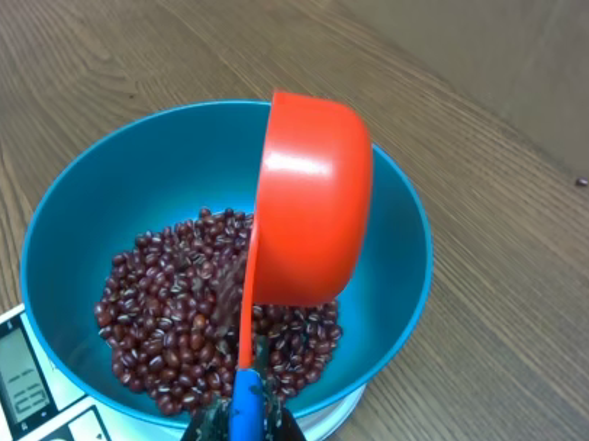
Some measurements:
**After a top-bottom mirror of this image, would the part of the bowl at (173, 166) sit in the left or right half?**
Left

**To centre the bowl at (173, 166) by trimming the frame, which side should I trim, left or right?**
Right

